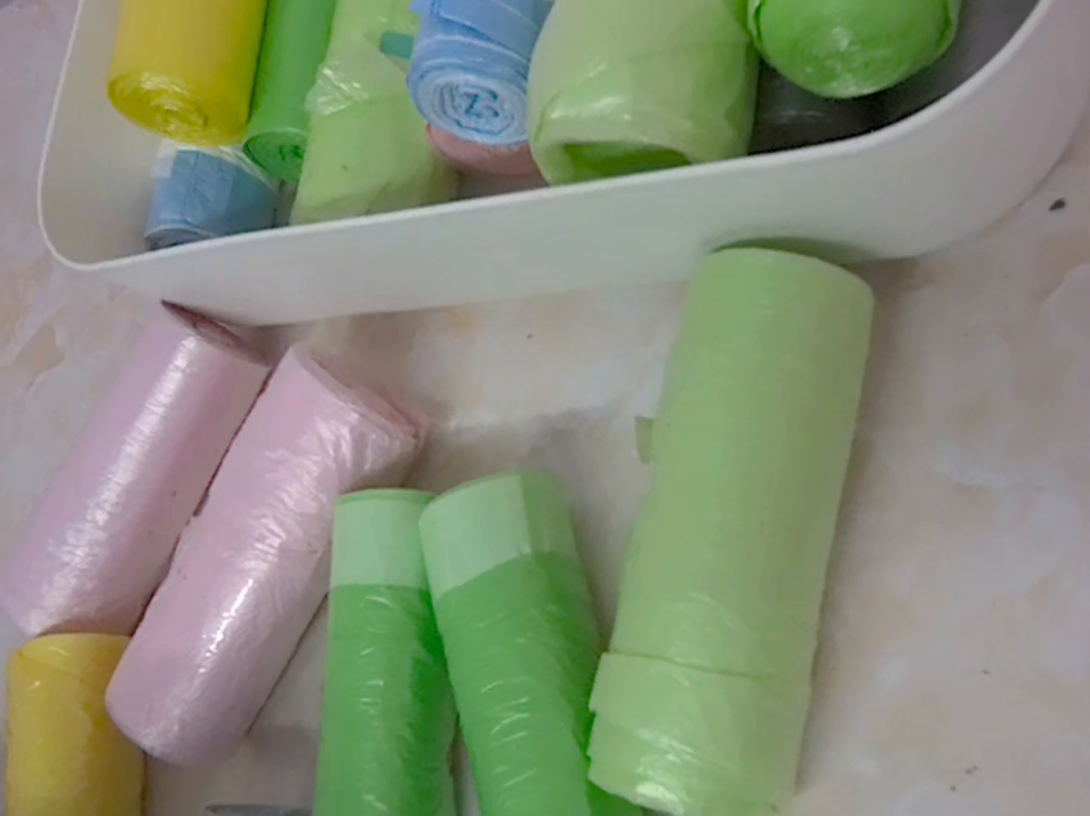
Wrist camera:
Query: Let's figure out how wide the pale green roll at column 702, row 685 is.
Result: ~5.0 cm.
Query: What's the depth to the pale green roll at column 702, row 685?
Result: ~24.8 cm.
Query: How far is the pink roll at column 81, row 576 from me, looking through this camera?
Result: ~38.2 cm.
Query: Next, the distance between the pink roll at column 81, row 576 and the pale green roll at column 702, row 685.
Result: ~25.6 cm.
